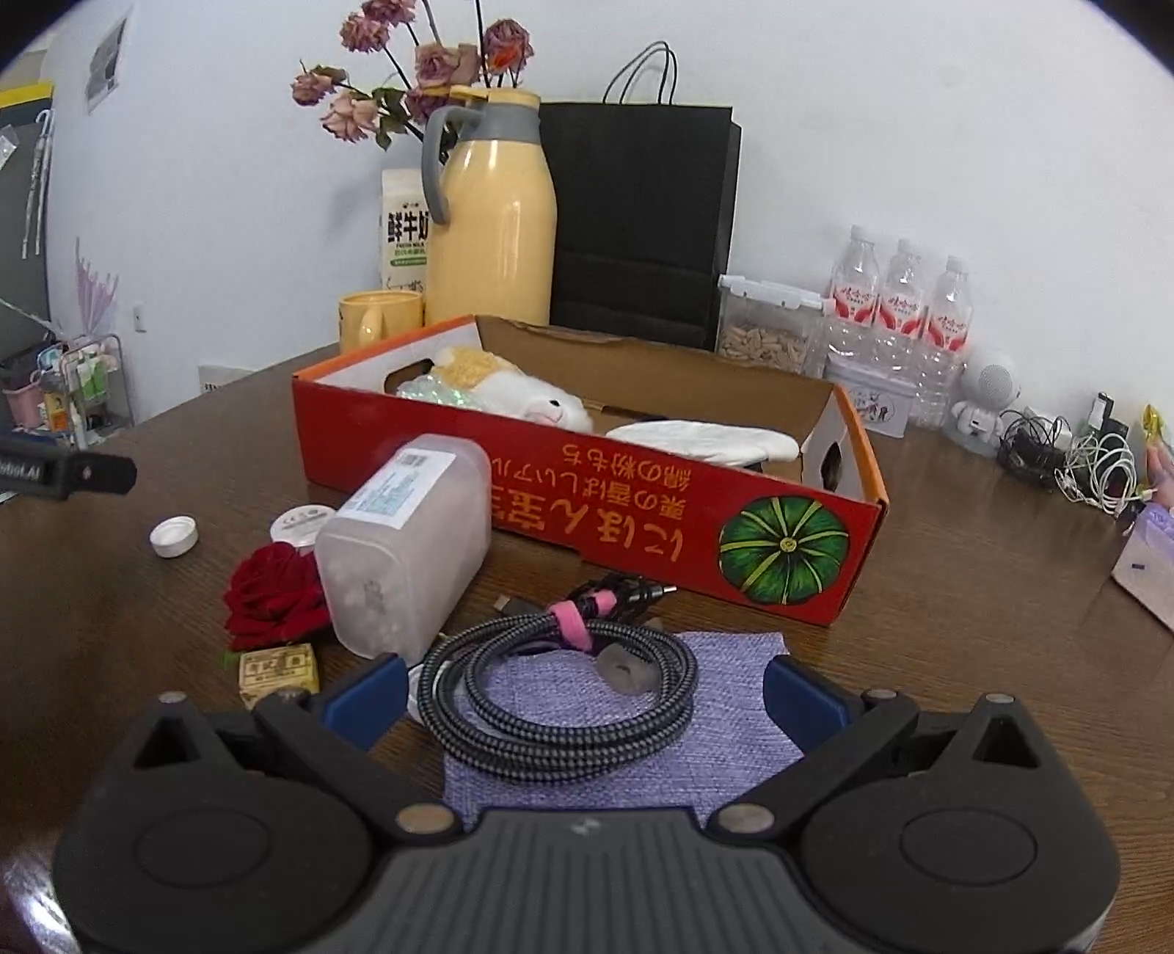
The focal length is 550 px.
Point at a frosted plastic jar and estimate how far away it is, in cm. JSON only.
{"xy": [406, 542], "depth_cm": 18.3}
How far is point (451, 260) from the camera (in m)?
0.500
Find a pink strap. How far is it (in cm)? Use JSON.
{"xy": [576, 621], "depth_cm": 20.6}
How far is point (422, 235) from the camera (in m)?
0.602
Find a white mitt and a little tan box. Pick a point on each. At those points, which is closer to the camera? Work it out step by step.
White mitt: pixel (705, 441), depth ≈ 29.3 cm
Little tan box: pixel (279, 671), depth ≈ 18.1 cm
Compare the depths: 18.1 < 29.3
Answer: little tan box
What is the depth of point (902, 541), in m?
0.339
